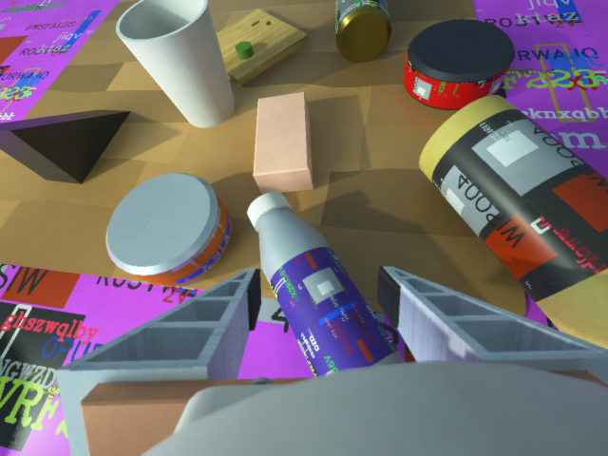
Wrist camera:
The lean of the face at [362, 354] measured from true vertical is 81°.
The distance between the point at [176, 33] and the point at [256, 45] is 15 centimeters.
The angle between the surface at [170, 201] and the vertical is 90°.
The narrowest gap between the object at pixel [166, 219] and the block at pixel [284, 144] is 3 centimeters.
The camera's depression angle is 61°.
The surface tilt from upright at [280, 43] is 90°.
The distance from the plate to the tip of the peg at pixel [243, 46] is 1 centimeter.
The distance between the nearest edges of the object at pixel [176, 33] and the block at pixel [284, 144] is 4 centimeters.
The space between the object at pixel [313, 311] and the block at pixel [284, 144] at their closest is 2 centimeters.
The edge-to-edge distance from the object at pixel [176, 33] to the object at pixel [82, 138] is 7 centimeters.
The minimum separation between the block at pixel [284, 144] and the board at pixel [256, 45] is 7 centimeters.
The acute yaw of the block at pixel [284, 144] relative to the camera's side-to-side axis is 88°.
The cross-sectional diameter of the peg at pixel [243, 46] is 2 centimeters.
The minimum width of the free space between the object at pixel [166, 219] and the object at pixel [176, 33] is 8 centimeters.
